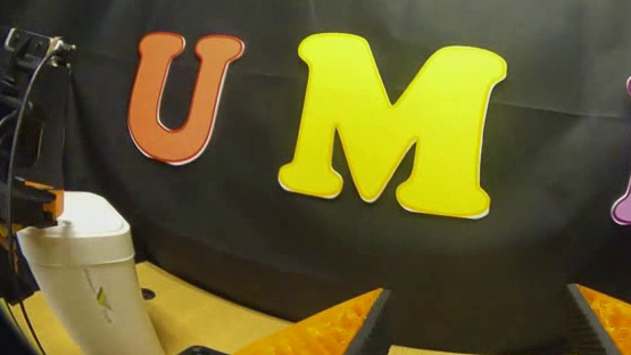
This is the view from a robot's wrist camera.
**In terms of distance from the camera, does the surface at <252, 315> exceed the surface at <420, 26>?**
yes

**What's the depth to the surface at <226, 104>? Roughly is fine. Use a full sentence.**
Measured from the camera, the surface at <226, 104> is 27in away.

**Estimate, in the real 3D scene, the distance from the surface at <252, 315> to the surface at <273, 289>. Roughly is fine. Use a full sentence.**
The vector from the surface at <252, 315> to the surface at <273, 289> has a length of 5in.

